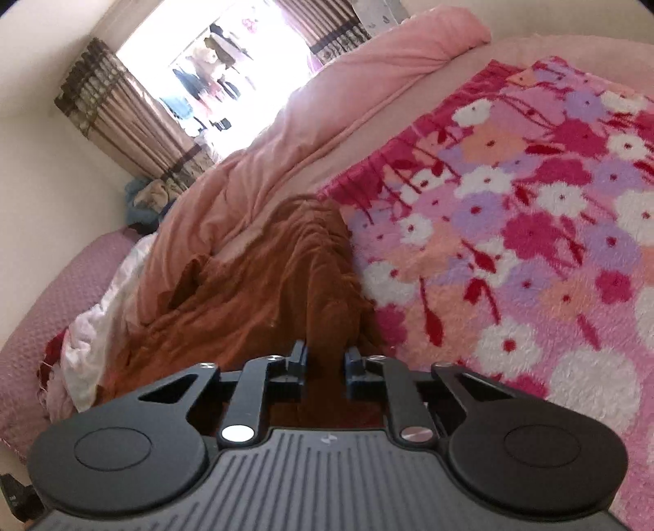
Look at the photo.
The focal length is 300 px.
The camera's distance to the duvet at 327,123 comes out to 26.0 inches.
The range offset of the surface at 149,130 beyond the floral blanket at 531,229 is 74.1 inches.
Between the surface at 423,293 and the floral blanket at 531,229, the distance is 3.4 inches.
